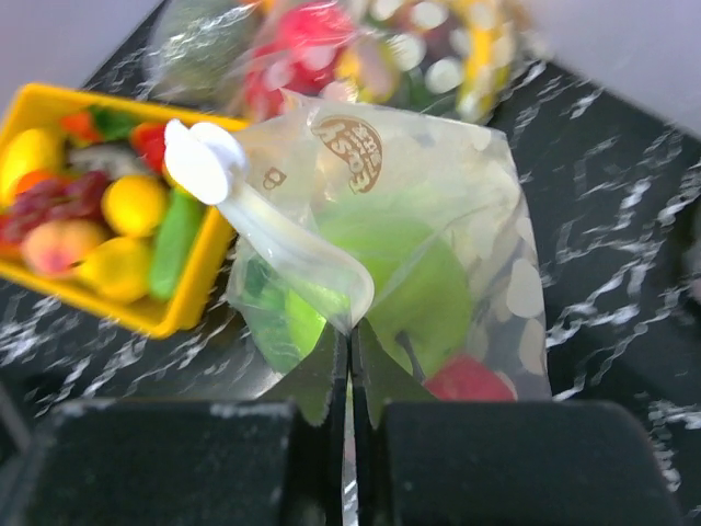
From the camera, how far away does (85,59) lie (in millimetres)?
656

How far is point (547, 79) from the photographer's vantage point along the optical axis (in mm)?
461

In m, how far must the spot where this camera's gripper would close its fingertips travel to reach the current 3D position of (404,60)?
0.30

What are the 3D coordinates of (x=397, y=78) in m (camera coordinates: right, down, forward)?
(0.037, -0.165, 0.372)

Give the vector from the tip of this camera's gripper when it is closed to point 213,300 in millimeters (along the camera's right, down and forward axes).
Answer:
(-161, 19, 344)

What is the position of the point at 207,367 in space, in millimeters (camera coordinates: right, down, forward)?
(-163, 111, 474)

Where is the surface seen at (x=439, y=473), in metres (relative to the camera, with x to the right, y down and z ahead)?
(0.006, 0.015, 0.031)

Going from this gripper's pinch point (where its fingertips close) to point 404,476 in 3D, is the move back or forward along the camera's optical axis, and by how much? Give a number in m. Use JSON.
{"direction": "back", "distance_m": 0.116}

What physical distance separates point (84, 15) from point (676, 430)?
87.8 cm

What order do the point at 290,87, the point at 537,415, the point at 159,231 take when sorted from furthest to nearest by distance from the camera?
1. the point at 159,231
2. the point at 290,87
3. the point at 537,415

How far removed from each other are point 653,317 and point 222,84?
0.50m

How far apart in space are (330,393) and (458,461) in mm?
52

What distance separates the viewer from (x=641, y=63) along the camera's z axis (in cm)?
39.9

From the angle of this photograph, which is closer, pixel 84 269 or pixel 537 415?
pixel 537 415

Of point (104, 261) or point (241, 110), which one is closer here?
point (104, 261)

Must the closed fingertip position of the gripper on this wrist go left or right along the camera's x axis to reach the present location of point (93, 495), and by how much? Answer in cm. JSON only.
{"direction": "left", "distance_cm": 1.7}

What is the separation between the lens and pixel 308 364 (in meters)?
0.10

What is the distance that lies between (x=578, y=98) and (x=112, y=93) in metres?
0.62

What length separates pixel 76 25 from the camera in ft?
2.04

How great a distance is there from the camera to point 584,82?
1.478 ft

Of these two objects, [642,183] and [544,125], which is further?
[544,125]

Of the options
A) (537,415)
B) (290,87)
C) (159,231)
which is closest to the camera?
(537,415)

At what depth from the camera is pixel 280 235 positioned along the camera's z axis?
11.9 centimetres

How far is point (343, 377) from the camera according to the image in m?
0.09

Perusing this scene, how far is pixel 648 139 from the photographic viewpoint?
42.0 centimetres

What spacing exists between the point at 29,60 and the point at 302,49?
50.5 cm

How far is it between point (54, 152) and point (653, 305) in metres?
0.72
